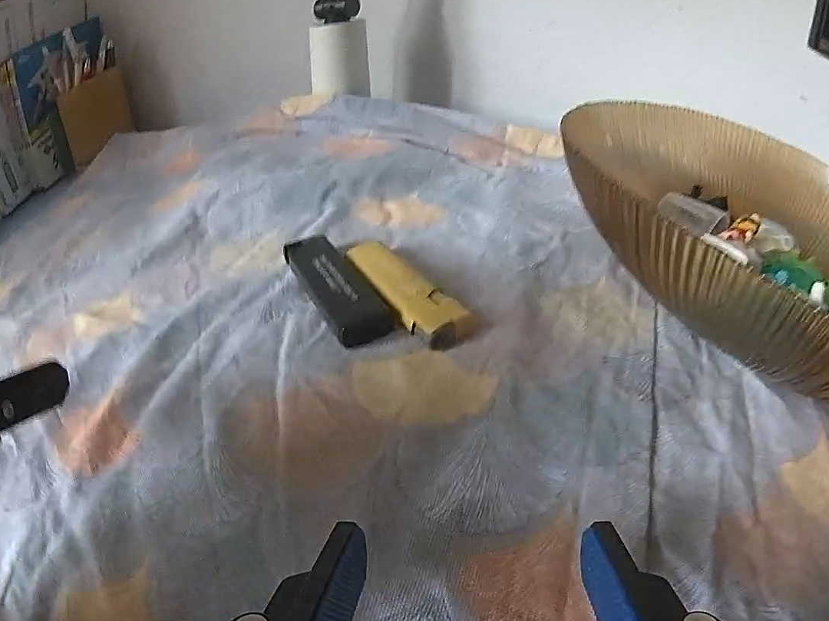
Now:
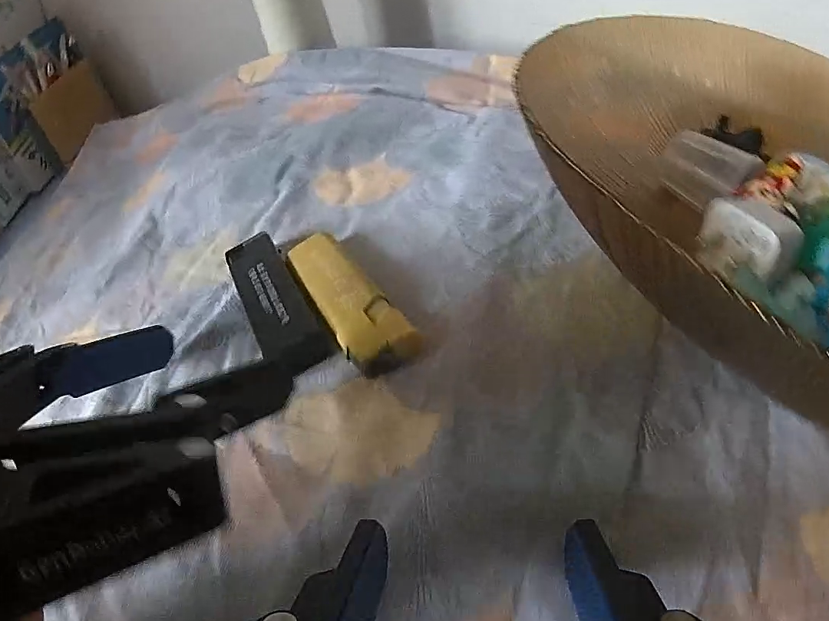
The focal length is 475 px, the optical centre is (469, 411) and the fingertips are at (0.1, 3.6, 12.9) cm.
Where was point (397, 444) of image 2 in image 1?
[461, 397]
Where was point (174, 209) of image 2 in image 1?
[217, 210]
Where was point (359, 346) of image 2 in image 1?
[426, 321]
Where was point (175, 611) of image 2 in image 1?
[222, 547]
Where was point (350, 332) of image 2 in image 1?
[416, 311]
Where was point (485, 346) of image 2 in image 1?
[526, 333]
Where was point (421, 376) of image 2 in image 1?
[476, 350]
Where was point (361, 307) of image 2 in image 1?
[425, 294]
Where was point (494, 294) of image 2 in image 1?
[528, 300]
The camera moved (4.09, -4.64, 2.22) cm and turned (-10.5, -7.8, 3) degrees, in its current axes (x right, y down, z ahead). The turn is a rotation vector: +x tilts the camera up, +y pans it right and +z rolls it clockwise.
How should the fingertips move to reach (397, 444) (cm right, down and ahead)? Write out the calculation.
Same point in image 1: (461, 397)
Lens distortion: small
Without the rotation = (461, 397) rotated by (10.5, 7.8, -3) degrees = (524, 307)
Parallax in y = 307 - 444 = -137 px
Pixels from centre = 307 - 411 = -104 px
Depth = (focal length × move down - pixels from centre × move ahead) / parallax = (475 × (-4.64) - (-104) × 2.22) / (-137) = (-2204 - (-230.88)) / (-137) = -1973.12 / (-137) = 14.4 cm
Right of the camera = (x - centre x) × depth / focal length = (397 - 469) × 14.4 / 475 = -2.2 cm
Down from the camera = (y - centre y) × depth / focal length = (444 - 411) × 14.4 / 475 = 1.0 cm
Offset = (right, down, depth) - fingertips = (-2.2, 1.0, 14.4) - (0.1, 3.6, 12.9) = (-2.3, -2.6, 1.5) cm
Between the fingers? no
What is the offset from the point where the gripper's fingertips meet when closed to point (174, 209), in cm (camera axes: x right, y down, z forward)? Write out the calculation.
Same point in image 1: (217, 210)
Lens distortion: too large to triangulate
Depth by eye ≈ 22.2 cm
Right of the camera ≈ -17.4 cm
Down from the camera ≈ -12.0 cm
Offset = (right, down, depth) - fingertips = (-17.4, -12.0, 22.2) - (0.1, 3.6, 12.9) = (-17.5, -15.6, 9.3) cm
Between the fingers? no
